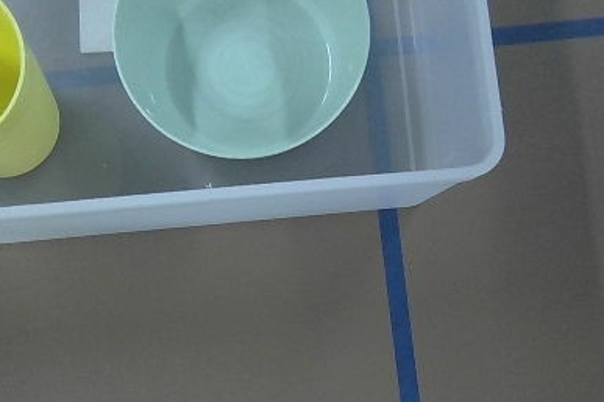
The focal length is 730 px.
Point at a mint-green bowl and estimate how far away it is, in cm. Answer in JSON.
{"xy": [244, 21], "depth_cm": 38.2}
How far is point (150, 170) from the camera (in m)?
0.38
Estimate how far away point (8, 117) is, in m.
0.30
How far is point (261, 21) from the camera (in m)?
0.38
